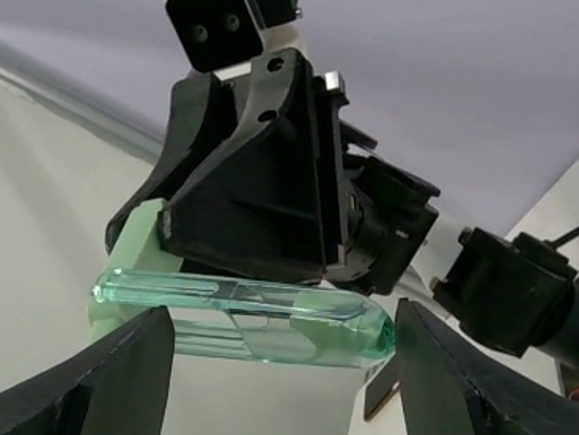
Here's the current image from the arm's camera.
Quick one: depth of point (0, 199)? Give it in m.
Roughly 1.005 meters
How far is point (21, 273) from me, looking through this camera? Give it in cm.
Roughly 109.8 centimeters
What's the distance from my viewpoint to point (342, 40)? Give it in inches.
Roughly 26.9 inches
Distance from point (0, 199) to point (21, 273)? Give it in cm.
Roughly 15.8 centimeters
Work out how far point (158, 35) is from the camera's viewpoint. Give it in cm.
Roughly 73.1 centimeters
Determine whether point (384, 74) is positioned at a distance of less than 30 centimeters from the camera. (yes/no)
No
